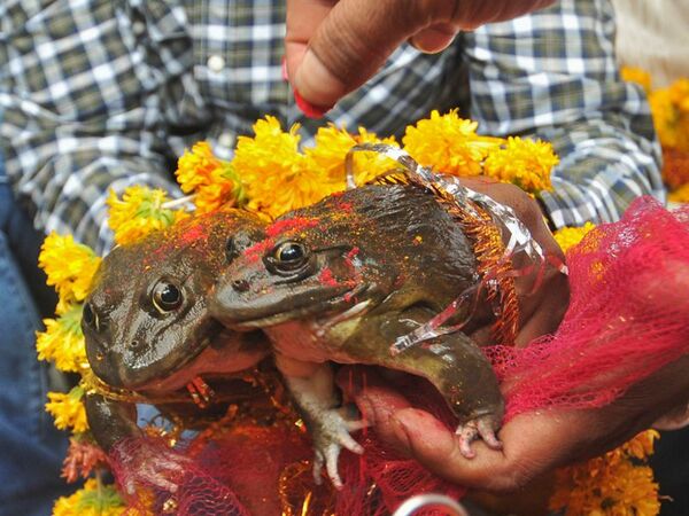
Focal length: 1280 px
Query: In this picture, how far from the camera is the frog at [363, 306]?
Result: The frog at [363, 306] lies at roughly 395 millimeters from the camera.
